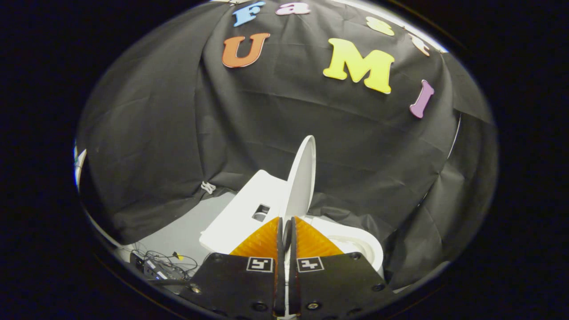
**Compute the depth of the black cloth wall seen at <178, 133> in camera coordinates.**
0.781 metres

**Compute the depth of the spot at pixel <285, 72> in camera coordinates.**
0.694 metres

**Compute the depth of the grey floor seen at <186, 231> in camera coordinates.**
0.697 metres

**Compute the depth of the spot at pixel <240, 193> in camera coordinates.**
0.415 metres

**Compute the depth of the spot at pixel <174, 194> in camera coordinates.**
0.875 metres

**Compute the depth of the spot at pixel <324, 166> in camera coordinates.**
0.974 metres

